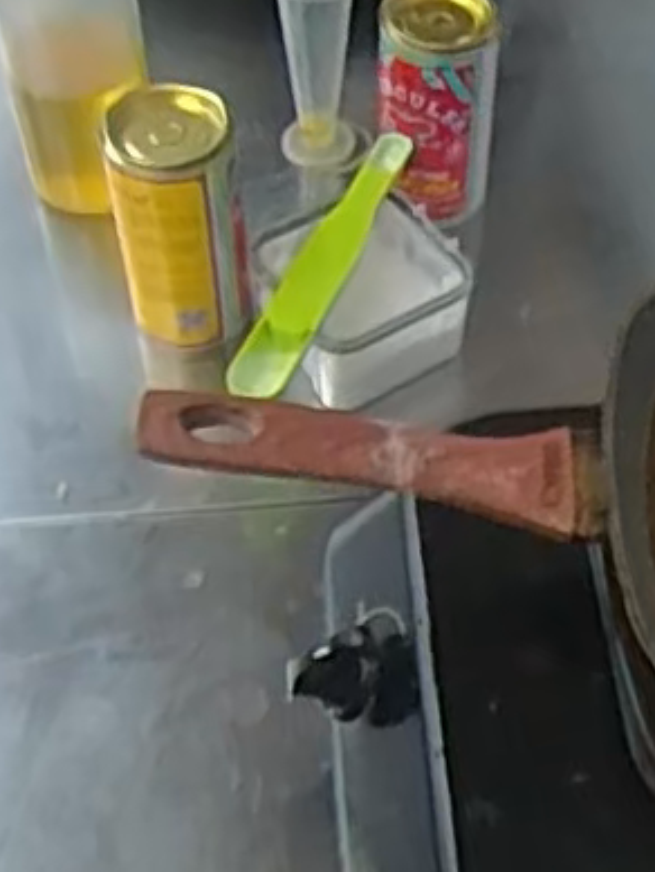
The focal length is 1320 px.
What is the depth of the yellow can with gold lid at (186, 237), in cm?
76.3
